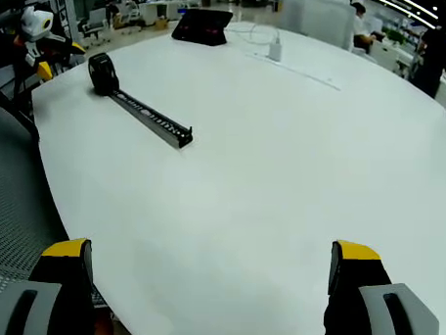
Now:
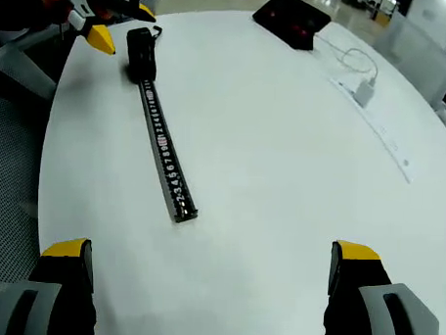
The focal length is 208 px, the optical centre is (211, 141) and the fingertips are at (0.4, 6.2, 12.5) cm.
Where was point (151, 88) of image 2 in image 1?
[120, 92]
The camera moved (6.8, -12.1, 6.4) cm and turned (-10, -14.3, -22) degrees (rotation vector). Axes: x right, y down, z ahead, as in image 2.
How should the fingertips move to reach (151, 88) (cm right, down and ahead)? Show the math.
Match in image 1: (120, 92)
Lens distortion: too large to triangulate
Estimated depth ≈ 32.3 cm
Right of the camera ≈ -9.9 cm
Down from the camera ≈ -8.6 cm
Offset = (right, down, depth) − fingertips = (-9.9, -8.6, 32.3) − (0.4, 6.2, 12.5) = (-10.3, -14.8, 19.8) cm
Would closing now pinch that exact spot? no
